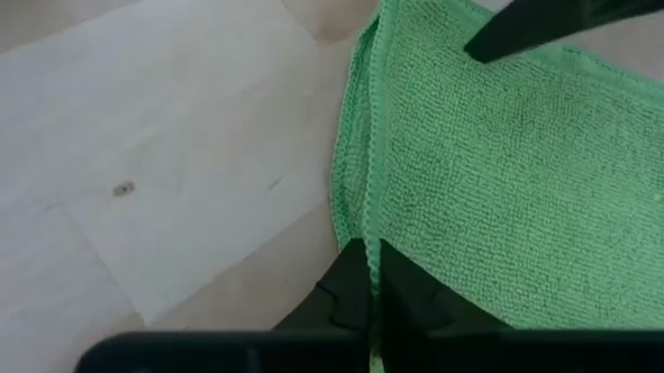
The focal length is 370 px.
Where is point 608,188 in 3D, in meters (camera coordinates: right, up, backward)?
(0.113, -0.001, -0.146)

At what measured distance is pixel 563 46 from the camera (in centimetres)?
16.0

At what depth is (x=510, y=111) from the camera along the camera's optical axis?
0.145m

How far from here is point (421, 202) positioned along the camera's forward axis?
12.6 cm

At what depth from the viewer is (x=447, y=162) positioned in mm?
132

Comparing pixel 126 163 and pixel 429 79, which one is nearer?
pixel 126 163

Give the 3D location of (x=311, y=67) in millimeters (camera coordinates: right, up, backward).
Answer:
(-7, 44, -135)

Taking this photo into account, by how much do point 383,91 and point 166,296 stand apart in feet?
0.320

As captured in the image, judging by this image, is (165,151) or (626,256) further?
(626,256)

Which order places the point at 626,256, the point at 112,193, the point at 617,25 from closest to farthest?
the point at 112,193
the point at 626,256
the point at 617,25

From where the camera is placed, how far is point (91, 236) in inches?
3.96

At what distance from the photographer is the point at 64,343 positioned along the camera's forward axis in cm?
9.2

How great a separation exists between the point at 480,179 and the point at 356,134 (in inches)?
1.92

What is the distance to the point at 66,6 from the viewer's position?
0.119m

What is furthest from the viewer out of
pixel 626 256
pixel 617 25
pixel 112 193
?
pixel 617 25

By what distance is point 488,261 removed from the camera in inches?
4.96

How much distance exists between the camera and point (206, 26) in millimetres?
129

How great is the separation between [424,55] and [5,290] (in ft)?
0.496

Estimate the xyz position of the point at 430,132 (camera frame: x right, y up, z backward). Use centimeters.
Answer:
(3.6, 2.0, -13.4)

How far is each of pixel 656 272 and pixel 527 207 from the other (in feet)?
0.199

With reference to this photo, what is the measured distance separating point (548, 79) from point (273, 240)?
13.3 cm

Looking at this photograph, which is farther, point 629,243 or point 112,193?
point 629,243
